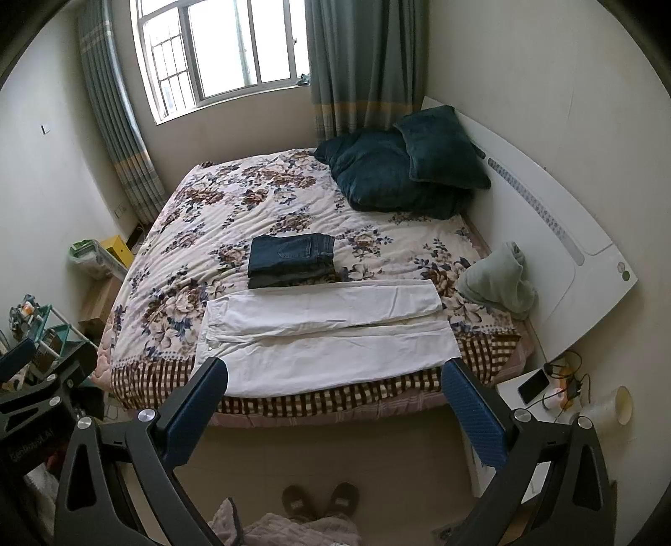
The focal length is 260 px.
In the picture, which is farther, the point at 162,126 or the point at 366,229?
the point at 162,126

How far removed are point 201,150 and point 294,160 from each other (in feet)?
3.56

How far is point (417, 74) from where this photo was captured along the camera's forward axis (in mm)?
1433

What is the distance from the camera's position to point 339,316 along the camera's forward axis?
0.84 meters

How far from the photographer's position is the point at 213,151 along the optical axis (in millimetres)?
1981

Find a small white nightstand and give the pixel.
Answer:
[510,391]

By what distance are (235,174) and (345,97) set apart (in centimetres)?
102.7

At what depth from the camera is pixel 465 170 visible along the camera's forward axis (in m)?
1.05

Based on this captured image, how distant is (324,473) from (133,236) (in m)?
2.67

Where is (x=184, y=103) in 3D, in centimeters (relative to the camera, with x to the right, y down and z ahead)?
(-139.9, -170.6, 168.1)

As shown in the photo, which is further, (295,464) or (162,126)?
(162,126)

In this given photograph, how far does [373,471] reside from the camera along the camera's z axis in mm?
1033

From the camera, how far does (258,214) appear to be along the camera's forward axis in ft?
4.08

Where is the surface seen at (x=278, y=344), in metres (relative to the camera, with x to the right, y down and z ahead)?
(-0.172, 0.187, 0.786)

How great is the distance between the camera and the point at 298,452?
3.649ft

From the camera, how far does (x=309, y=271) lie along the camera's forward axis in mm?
936

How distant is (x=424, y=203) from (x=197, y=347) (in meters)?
1.19

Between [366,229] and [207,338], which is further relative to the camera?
[366,229]
